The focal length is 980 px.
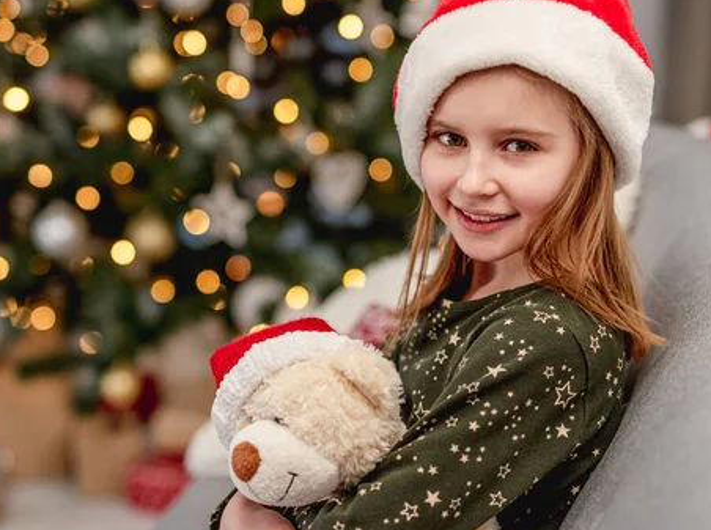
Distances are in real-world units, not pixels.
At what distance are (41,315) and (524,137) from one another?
6.87ft

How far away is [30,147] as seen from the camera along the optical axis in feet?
8.65

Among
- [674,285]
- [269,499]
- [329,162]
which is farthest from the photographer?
[329,162]

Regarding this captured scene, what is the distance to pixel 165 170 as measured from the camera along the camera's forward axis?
8.48ft

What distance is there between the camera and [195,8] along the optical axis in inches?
100

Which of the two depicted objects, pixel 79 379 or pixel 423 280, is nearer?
pixel 423 280

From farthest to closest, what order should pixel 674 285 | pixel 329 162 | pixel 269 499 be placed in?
pixel 329 162
pixel 674 285
pixel 269 499

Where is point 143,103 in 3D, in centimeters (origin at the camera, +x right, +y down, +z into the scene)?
(-58, -44, 266)

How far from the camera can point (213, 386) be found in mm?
2744

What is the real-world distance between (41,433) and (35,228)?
61 centimetres

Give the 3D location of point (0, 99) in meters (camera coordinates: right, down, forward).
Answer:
(-0.97, -0.45, 2.67)

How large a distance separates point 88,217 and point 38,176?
0.57 feet

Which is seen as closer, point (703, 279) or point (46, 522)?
point (703, 279)

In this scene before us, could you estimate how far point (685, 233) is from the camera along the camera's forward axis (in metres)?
1.31

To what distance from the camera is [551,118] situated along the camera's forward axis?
0.98m

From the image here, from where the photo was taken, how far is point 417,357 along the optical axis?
1.11 metres

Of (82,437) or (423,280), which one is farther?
(82,437)

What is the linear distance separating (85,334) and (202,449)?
1.15 m

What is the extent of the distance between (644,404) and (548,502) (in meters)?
0.16

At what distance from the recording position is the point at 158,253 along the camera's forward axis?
8.64 feet

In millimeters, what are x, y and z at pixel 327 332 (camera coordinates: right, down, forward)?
(-29, 72, 1034)

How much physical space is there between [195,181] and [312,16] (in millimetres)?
534

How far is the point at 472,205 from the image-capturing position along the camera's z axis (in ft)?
3.37
